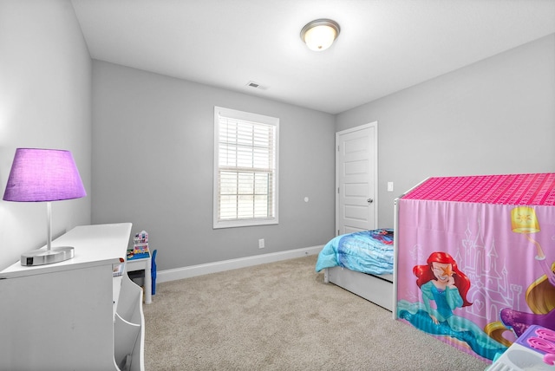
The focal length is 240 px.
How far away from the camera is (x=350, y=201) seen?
164 inches

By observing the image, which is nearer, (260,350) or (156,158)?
(260,350)

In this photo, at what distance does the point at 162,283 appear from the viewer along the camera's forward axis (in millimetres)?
2832

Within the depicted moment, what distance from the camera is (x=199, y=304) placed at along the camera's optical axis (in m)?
2.33

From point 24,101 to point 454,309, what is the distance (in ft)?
9.18

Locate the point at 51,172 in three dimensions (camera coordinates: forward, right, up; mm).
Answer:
(959, -886, 49)

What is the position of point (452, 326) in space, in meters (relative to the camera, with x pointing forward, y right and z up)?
(1.72, 1.23, -0.99)

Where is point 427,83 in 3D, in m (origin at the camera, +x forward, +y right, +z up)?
(3.12, 1.92, 1.30)

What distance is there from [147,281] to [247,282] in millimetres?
1063

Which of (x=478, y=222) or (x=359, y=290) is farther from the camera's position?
(x=359, y=290)

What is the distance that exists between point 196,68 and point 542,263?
333 cm

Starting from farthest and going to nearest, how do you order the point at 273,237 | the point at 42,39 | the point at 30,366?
1. the point at 273,237
2. the point at 42,39
3. the point at 30,366

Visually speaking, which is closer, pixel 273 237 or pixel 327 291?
pixel 327 291

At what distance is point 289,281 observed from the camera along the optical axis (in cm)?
290

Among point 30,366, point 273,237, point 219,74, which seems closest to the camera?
point 30,366

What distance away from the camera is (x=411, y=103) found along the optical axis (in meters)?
3.31

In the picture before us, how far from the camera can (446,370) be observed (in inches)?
58.2

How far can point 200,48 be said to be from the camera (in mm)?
2416

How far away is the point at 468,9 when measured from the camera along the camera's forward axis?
1.90 metres

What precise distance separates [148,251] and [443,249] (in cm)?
264

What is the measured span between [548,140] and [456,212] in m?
1.45

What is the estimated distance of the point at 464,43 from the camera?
2344mm

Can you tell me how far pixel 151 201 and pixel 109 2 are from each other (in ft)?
6.21
